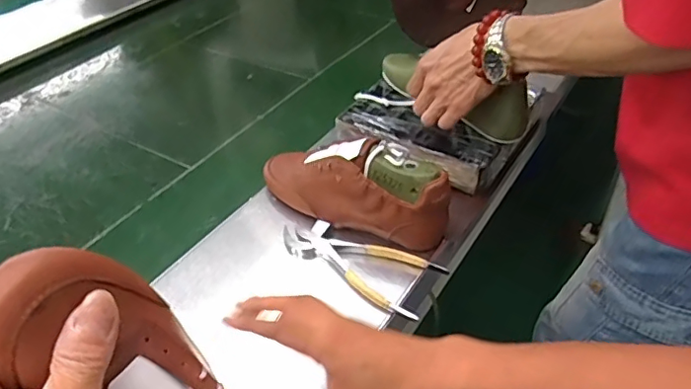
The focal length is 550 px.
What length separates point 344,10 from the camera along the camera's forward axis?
5.113 ft

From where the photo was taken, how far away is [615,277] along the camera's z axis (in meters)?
0.64

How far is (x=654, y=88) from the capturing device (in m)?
0.54

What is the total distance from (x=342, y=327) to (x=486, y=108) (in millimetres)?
402

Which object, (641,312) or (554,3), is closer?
(641,312)

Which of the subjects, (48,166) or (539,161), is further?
(539,161)

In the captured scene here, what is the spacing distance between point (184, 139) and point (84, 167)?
0.507 ft

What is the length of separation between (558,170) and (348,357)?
54.45 inches

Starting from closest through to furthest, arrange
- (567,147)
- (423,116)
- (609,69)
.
(609,69)
(423,116)
(567,147)

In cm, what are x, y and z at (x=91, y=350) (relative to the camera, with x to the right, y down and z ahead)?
(-11.9, 7.3, 25.7)

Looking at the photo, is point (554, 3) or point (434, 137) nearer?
point (434, 137)

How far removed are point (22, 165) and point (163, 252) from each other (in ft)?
1.11

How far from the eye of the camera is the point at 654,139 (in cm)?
54.9

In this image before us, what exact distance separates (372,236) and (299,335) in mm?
257

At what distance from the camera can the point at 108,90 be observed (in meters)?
1.02

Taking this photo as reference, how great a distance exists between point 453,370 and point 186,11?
109.2 cm

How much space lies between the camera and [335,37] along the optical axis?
64.47 inches

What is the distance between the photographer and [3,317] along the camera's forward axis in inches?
9.47

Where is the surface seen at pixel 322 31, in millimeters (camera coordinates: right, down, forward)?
(-70, -491, 1651)

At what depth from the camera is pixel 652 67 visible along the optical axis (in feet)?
1.45

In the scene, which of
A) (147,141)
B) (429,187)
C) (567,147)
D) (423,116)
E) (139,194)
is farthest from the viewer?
(567,147)

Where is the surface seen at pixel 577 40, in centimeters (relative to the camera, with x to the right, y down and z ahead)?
(20.5, -13.5, 48.4)

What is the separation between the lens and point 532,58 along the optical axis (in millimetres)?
546
